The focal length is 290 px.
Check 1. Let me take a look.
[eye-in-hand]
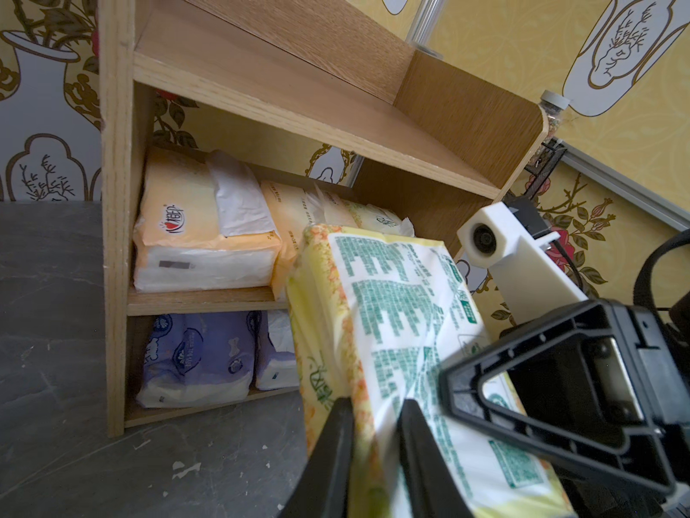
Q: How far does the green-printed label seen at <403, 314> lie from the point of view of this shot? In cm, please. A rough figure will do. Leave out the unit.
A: 11
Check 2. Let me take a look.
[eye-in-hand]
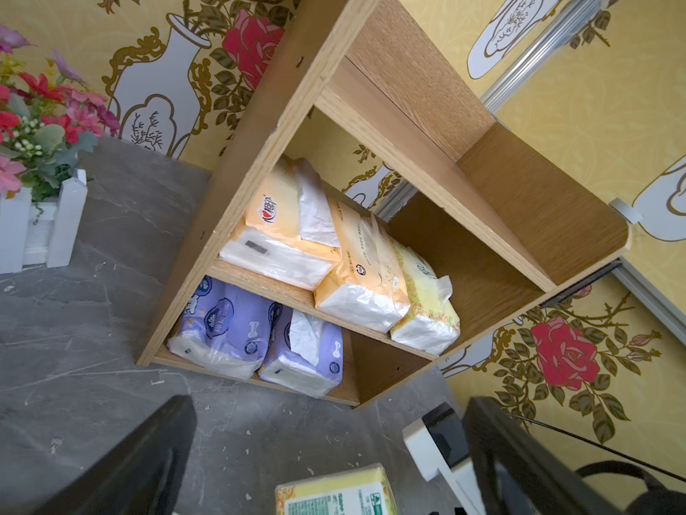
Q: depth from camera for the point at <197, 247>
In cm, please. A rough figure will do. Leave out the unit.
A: 23
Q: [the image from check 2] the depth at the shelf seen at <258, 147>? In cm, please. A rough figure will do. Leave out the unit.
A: 18
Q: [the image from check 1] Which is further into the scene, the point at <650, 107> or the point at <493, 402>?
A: point at <650, 107>
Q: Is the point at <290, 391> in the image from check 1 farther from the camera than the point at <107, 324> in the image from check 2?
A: Yes
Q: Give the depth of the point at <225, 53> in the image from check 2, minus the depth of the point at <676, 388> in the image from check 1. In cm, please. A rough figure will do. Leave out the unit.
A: 36
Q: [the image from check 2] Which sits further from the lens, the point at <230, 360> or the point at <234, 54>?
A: point at <234, 54>
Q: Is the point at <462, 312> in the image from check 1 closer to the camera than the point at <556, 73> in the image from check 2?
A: Yes
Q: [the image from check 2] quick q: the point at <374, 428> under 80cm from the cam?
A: Yes
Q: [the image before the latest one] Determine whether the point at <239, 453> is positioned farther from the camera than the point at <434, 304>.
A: Yes
